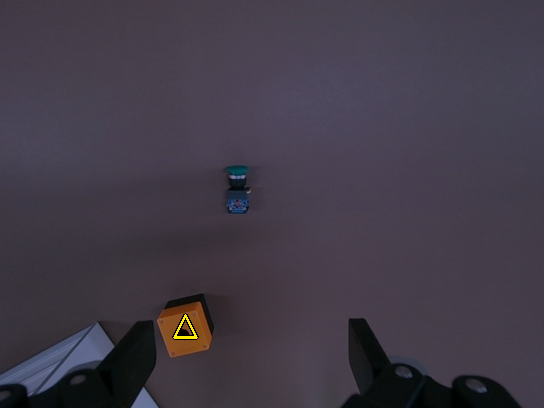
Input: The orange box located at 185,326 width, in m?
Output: Approx. 0.084 m.
